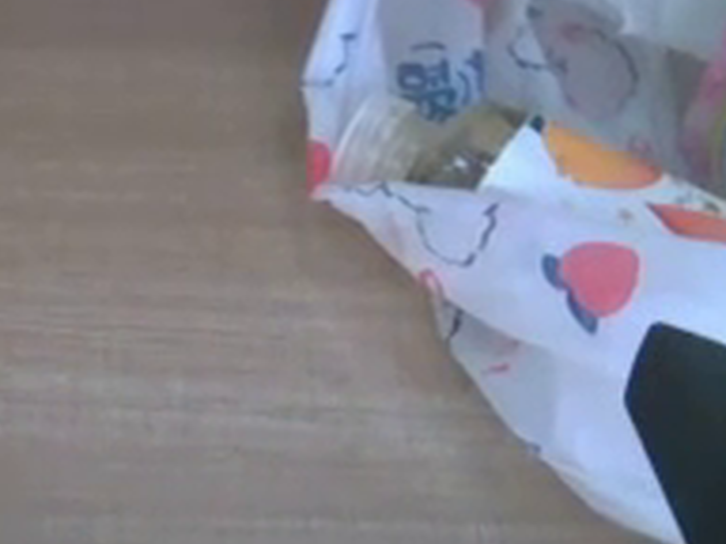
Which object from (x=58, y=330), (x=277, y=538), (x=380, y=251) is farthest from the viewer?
(x=380, y=251)

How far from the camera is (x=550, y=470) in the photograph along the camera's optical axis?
1.527 ft

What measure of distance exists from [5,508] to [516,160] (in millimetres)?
219

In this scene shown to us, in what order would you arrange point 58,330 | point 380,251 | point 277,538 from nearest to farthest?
1. point 277,538
2. point 58,330
3. point 380,251

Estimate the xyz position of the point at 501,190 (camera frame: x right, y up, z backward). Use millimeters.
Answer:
(46, 27, -468)

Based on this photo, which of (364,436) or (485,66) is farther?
(485,66)

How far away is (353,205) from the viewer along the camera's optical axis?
1.593ft

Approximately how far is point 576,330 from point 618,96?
193 mm

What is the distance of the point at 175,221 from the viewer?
19.81 inches

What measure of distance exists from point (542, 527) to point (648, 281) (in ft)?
0.306

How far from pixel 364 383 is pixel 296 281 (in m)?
0.052

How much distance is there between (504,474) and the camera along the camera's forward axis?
460mm

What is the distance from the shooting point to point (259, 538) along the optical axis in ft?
1.364

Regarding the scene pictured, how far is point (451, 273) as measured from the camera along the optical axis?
0.458 metres

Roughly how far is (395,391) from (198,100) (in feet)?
0.542

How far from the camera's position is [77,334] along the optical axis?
454mm

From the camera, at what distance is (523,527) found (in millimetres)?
446

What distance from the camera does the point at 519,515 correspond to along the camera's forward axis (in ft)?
1.471

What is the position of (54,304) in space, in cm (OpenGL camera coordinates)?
(-11.4, -1.1, -46.1)

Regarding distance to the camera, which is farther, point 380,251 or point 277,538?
point 380,251

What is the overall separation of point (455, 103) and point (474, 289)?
129 millimetres

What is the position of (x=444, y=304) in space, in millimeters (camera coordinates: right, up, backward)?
(29, -14, -492)

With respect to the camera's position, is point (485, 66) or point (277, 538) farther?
point (485, 66)
